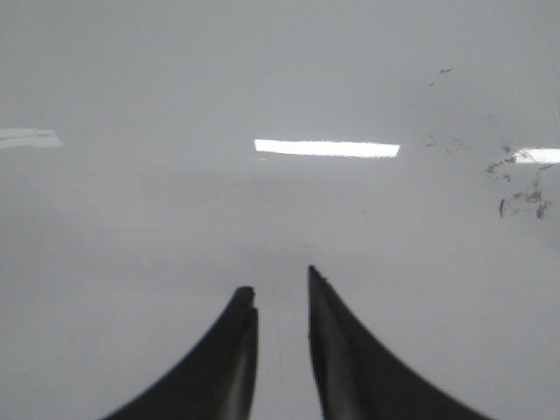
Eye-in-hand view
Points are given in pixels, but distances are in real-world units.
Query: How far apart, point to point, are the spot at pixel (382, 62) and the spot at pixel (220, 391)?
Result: 32.2 centimetres
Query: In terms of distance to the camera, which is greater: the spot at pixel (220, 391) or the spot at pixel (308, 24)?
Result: the spot at pixel (308, 24)
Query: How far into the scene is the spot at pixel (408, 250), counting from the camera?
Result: 34.9 centimetres
